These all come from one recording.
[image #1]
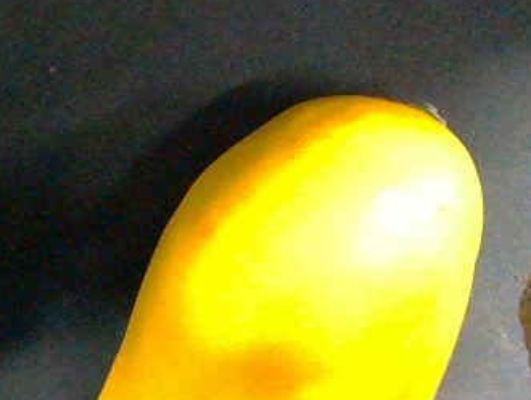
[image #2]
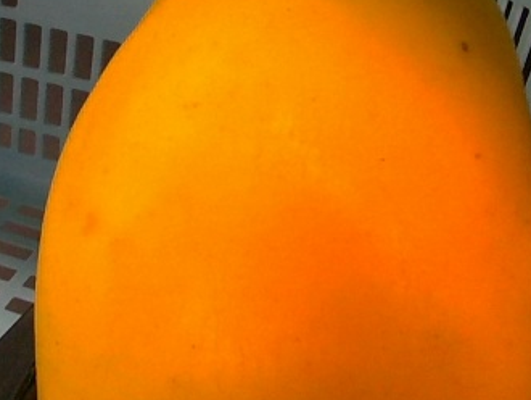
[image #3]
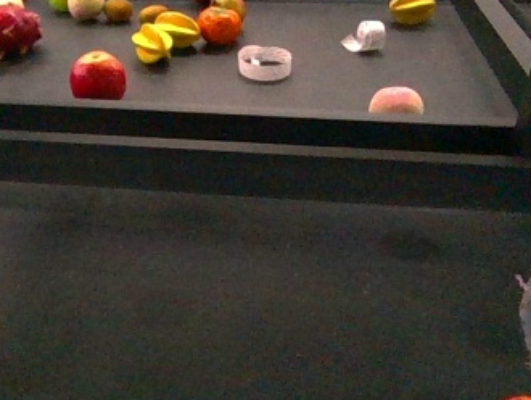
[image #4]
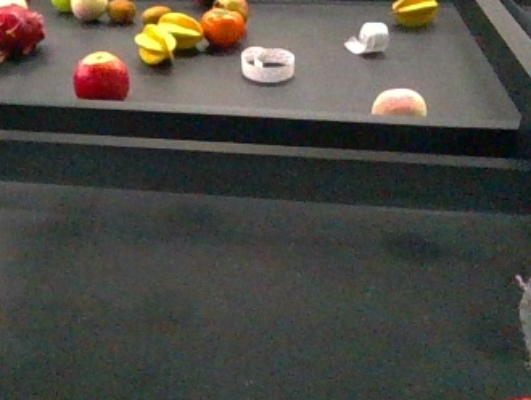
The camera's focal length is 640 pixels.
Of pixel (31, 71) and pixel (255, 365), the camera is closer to pixel (255, 365).
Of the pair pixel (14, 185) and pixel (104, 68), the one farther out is pixel (104, 68).
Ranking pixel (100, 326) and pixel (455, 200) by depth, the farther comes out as pixel (455, 200).
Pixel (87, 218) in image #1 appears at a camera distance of sixteen centimetres.
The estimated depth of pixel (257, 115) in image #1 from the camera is sixteen centimetres.
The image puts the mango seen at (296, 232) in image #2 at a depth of six centimetres.
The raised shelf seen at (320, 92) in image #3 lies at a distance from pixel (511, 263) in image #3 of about forty-six centimetres.
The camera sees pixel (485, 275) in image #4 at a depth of seventy-five centimetres.
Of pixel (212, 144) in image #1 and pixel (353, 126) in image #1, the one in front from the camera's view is pixel (353, 126) in image #1.
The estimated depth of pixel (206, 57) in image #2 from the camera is six centimetres.
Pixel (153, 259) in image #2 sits six centimetres from the camera.
